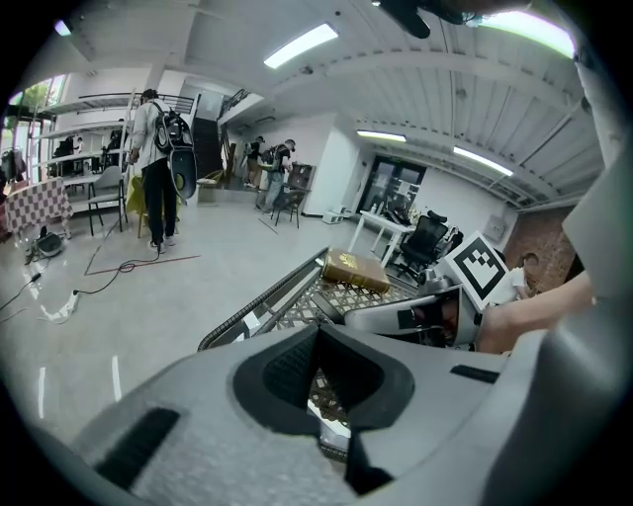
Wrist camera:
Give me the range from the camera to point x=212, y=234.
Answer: About 1.67 m.
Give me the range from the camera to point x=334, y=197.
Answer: About 4.23 m.
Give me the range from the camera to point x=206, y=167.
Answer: About 4.52 m.
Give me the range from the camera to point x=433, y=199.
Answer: About 3.52 m.
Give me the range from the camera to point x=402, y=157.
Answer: About 3.68 m.
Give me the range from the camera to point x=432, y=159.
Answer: About 3.11 m.
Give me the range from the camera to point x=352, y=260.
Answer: About 0.51 m.
